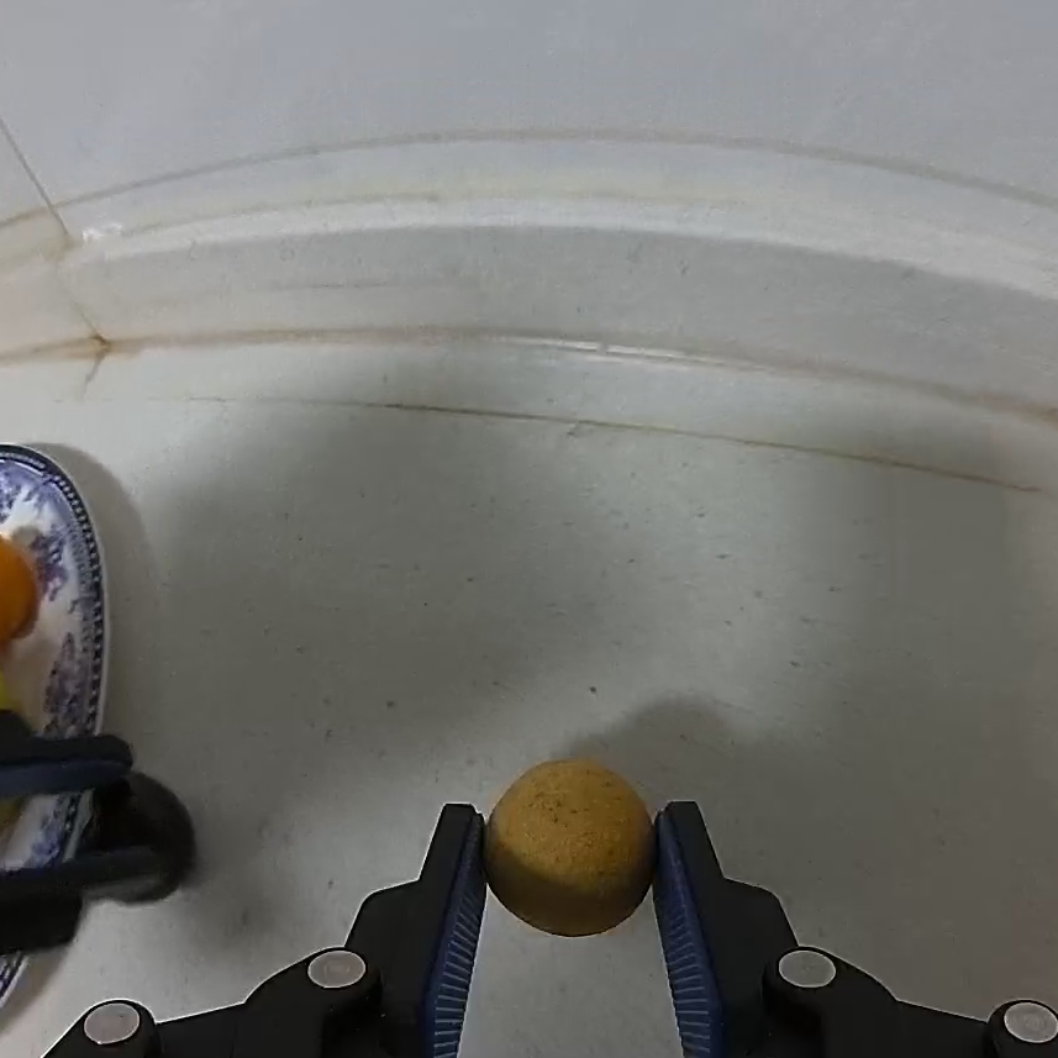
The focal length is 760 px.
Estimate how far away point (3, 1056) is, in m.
0.135
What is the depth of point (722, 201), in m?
0.168
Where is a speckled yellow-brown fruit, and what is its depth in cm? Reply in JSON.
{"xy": [567, 849], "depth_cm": 10.7}
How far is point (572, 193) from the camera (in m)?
0.177
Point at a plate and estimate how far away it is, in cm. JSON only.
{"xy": [11, 493], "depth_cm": 20.6}
